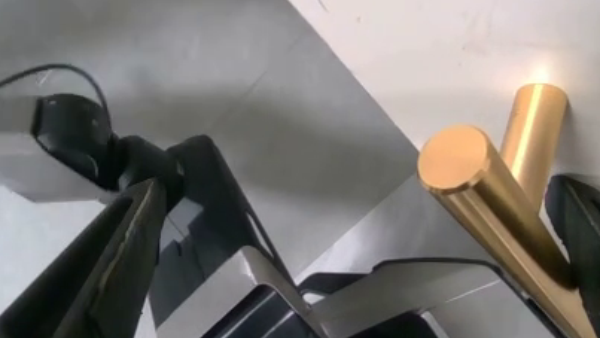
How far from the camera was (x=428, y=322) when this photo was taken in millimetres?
696

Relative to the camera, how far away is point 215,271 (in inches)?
21.56

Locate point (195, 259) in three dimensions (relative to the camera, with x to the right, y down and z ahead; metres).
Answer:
(-0.120, 0.107, 0.566)

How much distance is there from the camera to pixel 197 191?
0.61 metres

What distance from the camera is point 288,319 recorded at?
51.8cm

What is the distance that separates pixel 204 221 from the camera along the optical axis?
1.925ft

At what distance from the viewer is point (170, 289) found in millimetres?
567

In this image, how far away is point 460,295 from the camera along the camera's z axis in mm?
690

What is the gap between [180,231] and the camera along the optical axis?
589 millimetres

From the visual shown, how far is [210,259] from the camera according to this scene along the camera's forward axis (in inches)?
21.97

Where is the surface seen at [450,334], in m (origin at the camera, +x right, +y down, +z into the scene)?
(0.216, 0.237, 0.671)

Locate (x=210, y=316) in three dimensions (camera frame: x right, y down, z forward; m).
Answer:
(-0.096, 0.161, 0.522)
